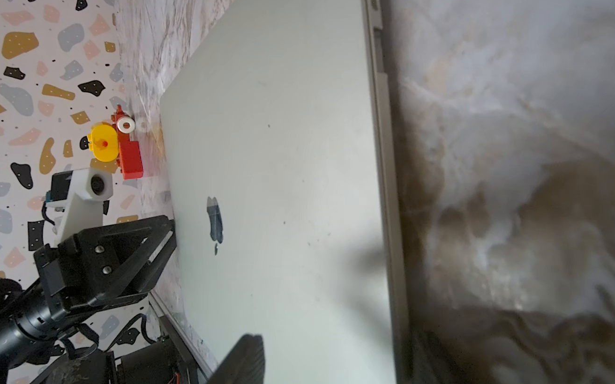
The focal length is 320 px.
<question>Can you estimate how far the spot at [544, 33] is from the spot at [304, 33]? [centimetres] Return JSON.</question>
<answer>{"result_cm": 7.5}</answer>
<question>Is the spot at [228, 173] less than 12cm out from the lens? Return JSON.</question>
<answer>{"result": false}</answer>
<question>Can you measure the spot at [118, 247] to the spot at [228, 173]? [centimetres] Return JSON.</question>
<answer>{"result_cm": 20.0}</answer>
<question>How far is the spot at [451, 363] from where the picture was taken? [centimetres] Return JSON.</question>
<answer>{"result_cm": 7.7}</answer>
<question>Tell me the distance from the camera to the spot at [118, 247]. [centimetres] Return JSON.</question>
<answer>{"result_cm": 33.0}</answer>
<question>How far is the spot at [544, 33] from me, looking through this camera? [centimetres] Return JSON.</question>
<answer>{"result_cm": 5.9}</answer>
